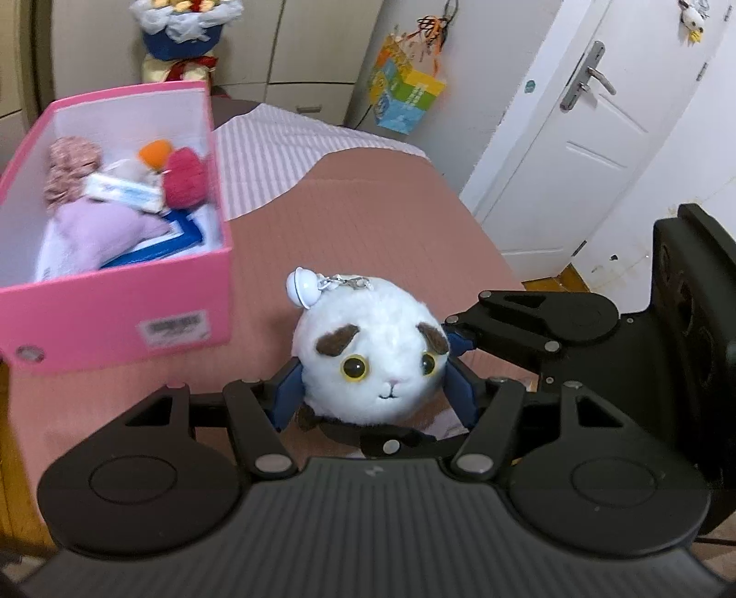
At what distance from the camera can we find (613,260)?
131.8 centimetres

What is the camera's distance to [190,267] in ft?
0.562

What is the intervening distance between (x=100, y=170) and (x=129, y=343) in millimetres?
213

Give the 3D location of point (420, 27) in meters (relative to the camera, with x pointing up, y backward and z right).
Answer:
(0.688, -0.728, 0.132)

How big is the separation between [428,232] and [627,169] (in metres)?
1.177

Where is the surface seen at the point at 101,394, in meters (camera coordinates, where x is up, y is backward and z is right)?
(-0.084, -0.190, -0.205)

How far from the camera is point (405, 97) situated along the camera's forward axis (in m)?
0.783

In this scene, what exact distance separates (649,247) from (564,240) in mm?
433

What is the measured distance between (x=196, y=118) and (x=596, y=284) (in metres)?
1.709

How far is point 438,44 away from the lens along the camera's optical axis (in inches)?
28.92

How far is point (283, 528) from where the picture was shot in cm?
4.2

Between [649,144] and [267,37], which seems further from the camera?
[649,144]

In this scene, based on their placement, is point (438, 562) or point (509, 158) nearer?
point (438, 562)

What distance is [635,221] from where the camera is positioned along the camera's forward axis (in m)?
1.180

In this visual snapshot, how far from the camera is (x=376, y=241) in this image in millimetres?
388

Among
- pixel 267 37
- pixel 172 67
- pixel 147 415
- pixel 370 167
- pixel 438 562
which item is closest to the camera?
pixel 438 562

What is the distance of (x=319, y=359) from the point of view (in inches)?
5.52

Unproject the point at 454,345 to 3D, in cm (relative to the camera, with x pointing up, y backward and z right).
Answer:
(-3.5, -18.7, 4.7)

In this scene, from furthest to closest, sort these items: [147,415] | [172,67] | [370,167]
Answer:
[172,67]
[370,167]
[147,415]

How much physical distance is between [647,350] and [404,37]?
0.981 m

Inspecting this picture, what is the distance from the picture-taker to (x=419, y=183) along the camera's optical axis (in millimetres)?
506

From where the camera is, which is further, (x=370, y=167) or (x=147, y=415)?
(x=370, y=167)

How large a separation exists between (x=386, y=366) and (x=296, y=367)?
37 millimetres
